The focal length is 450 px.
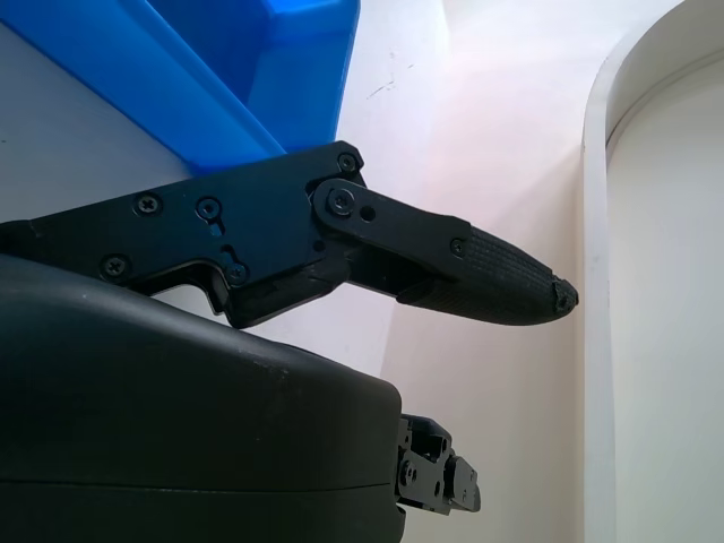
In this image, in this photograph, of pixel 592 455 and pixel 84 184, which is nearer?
pixel 84 184

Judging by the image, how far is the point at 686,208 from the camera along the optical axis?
78.3 cm

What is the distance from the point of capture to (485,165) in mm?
937

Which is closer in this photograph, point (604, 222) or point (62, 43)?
point (62, 43)

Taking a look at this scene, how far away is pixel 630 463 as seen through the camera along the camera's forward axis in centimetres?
65.4

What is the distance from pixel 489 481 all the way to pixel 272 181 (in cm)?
71.1

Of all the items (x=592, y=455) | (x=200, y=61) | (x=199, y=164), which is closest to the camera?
(x=200, y=61)

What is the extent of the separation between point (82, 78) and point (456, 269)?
0.205 metres

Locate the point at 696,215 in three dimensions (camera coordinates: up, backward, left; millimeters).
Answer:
(100, -773, -570)

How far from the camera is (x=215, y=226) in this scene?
78 mm

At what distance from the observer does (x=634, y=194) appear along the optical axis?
823 millimetres

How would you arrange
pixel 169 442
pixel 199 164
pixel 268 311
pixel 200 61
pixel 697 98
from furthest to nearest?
1. pixel 697 98
2. pixel 199 164
3. pixel 200 61
4. pixel 268 311
5. pixel 169 442

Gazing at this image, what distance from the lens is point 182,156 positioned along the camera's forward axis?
252 millimetres

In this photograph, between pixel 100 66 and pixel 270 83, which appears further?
pixel 270 83

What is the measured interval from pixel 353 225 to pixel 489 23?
1.215 meters

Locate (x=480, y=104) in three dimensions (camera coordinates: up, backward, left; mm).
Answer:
(380, -1001, -246)

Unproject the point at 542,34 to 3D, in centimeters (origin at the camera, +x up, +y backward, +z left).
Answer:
(55.2, -102.1, -39.6)

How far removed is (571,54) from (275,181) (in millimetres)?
1103

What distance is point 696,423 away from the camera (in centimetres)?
64.9

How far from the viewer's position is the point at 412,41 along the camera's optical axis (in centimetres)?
61.4

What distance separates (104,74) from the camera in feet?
0.635

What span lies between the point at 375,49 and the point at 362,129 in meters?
0.103

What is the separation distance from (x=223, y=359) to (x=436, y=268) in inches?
1.79
